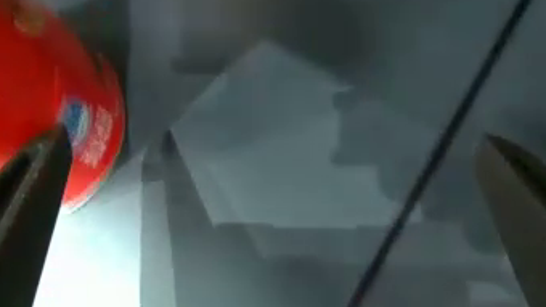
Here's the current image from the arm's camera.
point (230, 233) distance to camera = 18.0cm
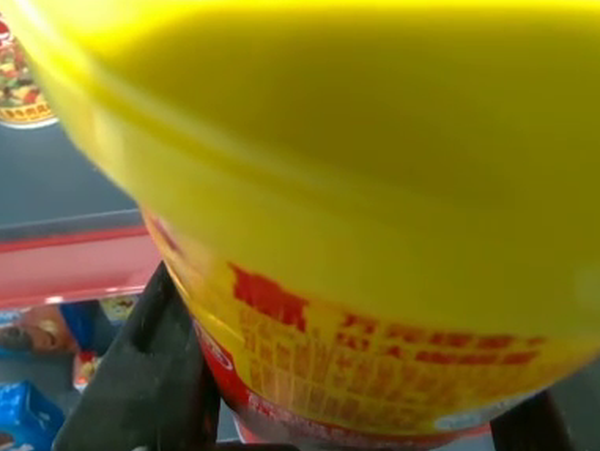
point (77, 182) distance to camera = 29.7cm
